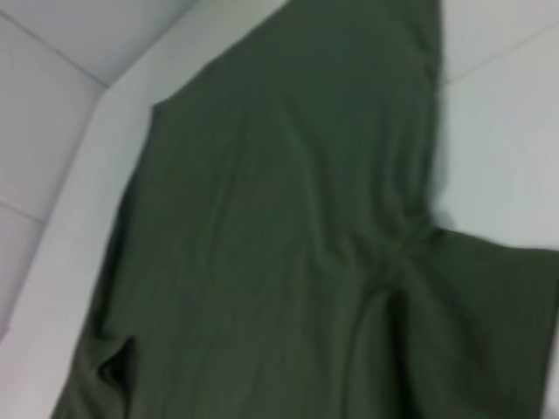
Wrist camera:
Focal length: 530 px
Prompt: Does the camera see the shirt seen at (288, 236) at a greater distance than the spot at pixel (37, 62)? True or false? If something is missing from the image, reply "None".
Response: false

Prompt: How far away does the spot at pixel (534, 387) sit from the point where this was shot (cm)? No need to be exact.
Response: 26 cm

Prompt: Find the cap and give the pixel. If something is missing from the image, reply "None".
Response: None

